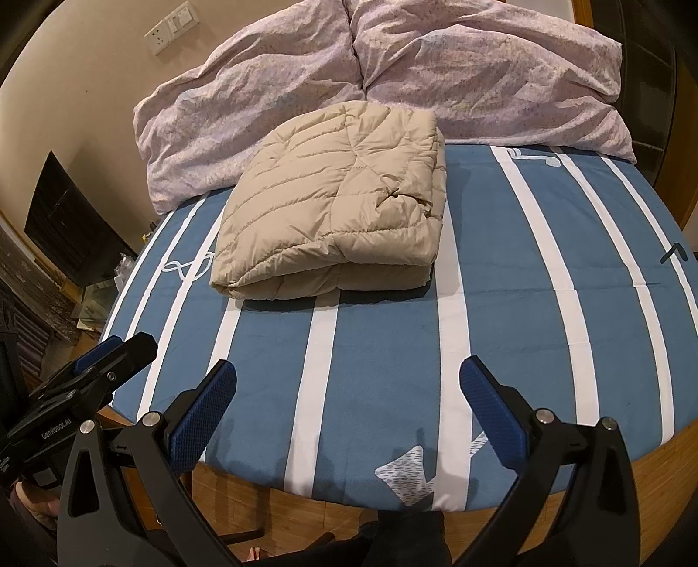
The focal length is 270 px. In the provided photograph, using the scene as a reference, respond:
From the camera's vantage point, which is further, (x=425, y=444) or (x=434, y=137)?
(x=434, y=137)

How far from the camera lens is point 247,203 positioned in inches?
11.44

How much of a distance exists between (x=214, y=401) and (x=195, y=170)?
62.6 cm

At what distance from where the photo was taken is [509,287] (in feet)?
0.783

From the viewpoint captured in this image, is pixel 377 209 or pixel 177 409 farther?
pixel 377 209

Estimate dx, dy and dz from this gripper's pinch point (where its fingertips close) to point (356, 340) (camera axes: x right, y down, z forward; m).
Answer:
(0.006, 0.019, 0.127)

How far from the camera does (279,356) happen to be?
26.8 centimetres

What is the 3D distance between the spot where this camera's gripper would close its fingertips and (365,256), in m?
0.116

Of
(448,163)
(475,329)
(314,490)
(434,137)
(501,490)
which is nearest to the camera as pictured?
(501,490)

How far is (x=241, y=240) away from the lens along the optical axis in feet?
0.869

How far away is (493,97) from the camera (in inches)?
12.62

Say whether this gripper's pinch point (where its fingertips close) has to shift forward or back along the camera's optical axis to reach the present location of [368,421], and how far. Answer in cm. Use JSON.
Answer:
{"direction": "forward", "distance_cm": 7.8}

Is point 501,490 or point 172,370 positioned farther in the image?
point 172,370

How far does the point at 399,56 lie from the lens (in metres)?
0.325

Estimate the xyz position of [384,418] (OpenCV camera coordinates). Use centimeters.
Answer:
(3.0, 11.5, 20.6)

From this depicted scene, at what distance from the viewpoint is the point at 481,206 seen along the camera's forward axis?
310mm

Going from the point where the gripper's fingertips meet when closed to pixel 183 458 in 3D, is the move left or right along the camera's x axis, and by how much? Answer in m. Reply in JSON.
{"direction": "left", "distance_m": 0.053}

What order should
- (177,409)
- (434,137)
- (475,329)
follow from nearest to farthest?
(177,409) → (475,329) → (434,137)

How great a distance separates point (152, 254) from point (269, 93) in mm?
441

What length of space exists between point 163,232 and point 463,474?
741 mm

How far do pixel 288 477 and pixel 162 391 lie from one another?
8.68 inches

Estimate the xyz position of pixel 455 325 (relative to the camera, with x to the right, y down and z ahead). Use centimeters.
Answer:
(10.0, 4.0, 23.5)

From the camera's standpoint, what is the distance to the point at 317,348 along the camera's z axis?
0.262 metres

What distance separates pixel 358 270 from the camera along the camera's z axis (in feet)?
0.835

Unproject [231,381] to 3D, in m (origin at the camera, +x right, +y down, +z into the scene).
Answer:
(-0.050, 0.042, 0.101)

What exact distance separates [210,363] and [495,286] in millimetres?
333

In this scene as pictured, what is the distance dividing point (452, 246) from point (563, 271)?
0.448 feet
